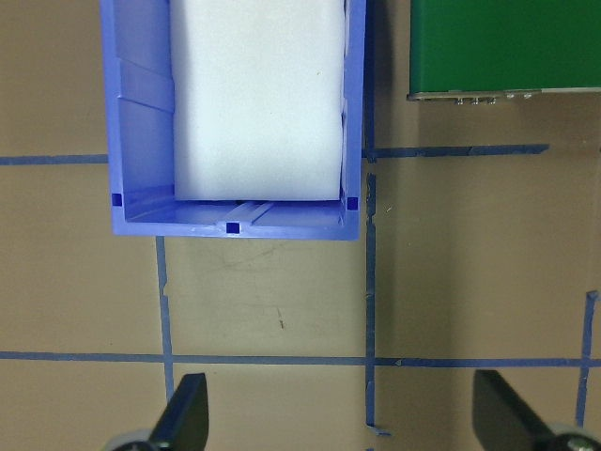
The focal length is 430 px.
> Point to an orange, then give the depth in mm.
Not found.
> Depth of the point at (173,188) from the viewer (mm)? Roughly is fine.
450 millimetres.
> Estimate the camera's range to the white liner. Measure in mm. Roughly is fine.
435 millimetres.
